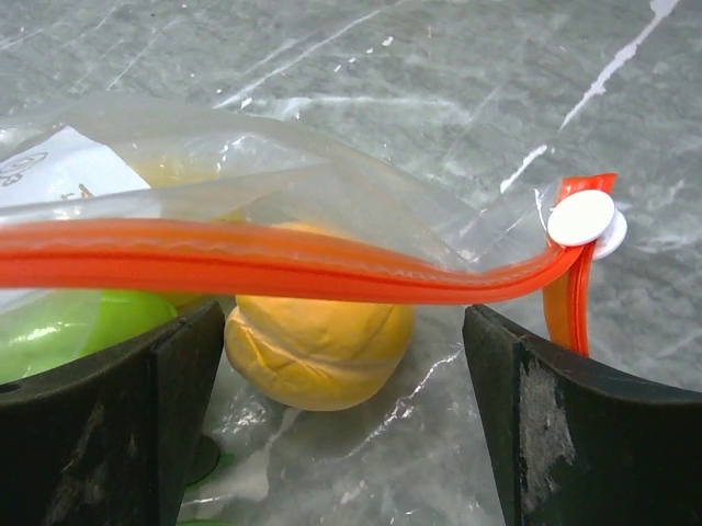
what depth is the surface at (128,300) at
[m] approximately 0.152 metres
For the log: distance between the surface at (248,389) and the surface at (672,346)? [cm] approximately 16.4 centimetres
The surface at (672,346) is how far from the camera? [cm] approximately 15.7 centimetres
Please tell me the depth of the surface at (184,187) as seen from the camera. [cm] approximately 19.9 centimetres
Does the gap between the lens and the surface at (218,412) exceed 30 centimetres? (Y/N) N
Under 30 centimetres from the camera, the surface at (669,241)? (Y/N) Y
